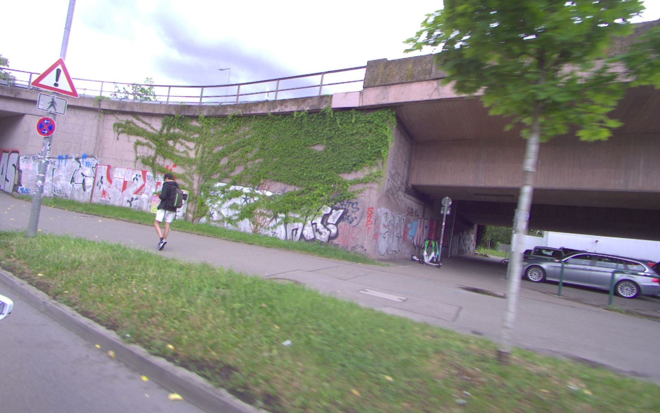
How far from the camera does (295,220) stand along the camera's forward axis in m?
14.2

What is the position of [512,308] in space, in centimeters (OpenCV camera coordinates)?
(391, 194, 734)

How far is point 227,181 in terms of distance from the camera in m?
16.2

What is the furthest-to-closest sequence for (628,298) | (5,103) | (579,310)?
(5,103) → (628,298) → (579,310)

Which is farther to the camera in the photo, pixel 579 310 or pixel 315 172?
pixel 315 172

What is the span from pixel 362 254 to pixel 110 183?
1455 centimetres

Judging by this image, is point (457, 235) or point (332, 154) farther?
point (457, 235)

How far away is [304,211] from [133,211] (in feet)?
29.6

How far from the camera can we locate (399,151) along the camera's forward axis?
1399 centimetres

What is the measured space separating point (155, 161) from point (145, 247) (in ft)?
34.4

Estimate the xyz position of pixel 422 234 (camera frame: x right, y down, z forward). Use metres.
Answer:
(4.99, 0.97, 18.61)

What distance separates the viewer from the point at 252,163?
1565 centimetres

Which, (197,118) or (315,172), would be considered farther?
(197,118)

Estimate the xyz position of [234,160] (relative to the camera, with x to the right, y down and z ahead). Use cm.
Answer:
(-456, -253, 1603)

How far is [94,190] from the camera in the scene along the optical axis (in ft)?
60.6

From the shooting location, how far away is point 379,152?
12.6m

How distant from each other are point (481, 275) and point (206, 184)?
43.1 feet

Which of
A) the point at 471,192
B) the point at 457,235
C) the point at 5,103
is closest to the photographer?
the point at 471,192

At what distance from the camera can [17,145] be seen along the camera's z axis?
19228 mm

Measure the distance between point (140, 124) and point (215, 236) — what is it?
9554 mm

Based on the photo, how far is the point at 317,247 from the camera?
13.1m

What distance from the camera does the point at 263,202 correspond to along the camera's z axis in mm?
15161

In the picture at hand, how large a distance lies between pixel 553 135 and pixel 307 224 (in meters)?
11.3
